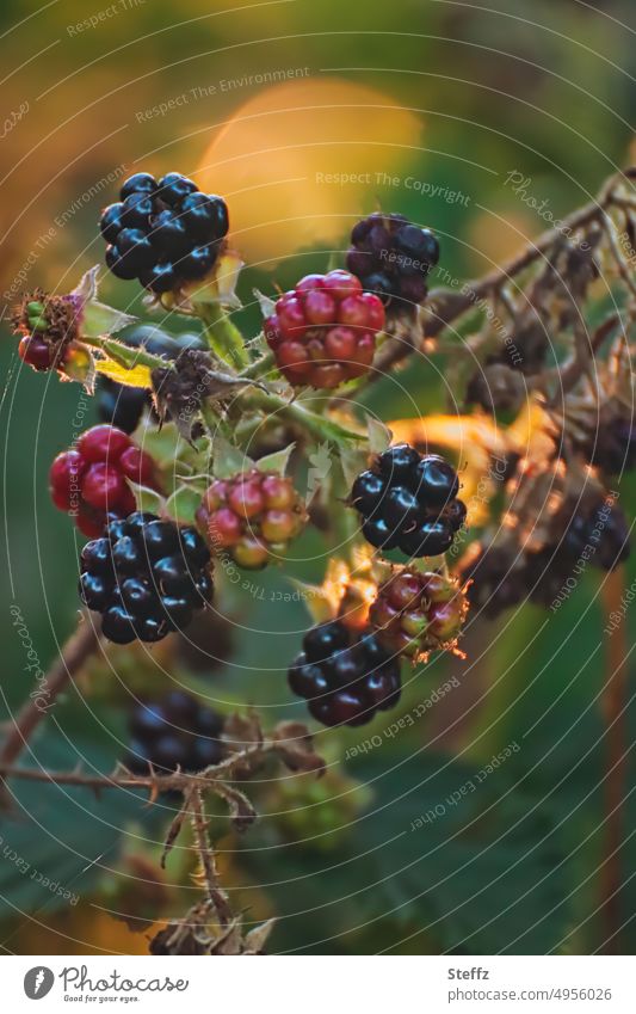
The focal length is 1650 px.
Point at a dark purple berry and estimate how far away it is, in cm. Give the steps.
Pixel: (344, 675)
Endpoints: (300, 653), (396, 700)
Span in pixels = √((396 - 300)² + (700 - 653)²) = 107 px
Physical span ≈ 1.5 cm
Distance from the camera = focal length · physical span / span in pixels = 1650 · 1.5 / 107 = 23.1 cm
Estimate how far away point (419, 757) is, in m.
0.275
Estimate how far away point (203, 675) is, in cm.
26.7
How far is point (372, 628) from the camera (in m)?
0.225
